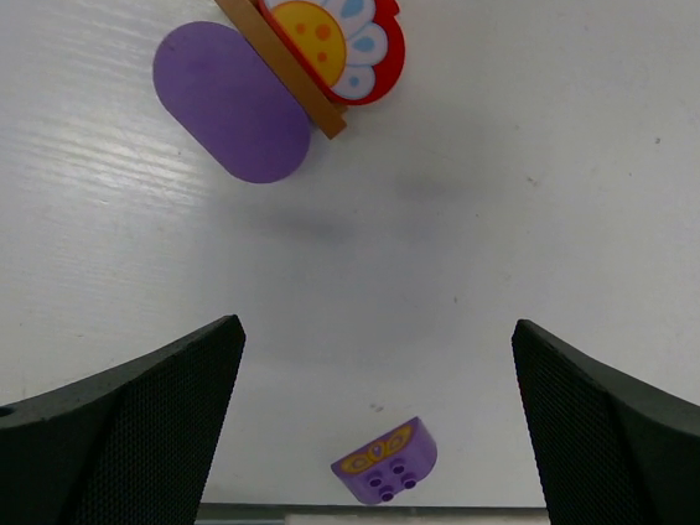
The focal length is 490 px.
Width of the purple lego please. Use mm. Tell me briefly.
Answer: From the image, the width of the purple lego is estimated at 35 mm.
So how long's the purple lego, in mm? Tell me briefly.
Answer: The object referred to as the purple lego is roughly 60 mm long.
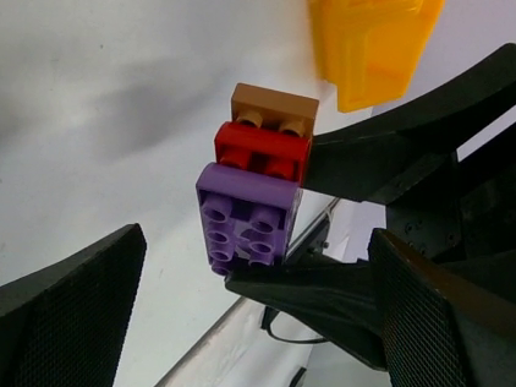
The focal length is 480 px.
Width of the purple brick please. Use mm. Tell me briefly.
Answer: From the image, the width of the purple brick is estimated at 31 mm.
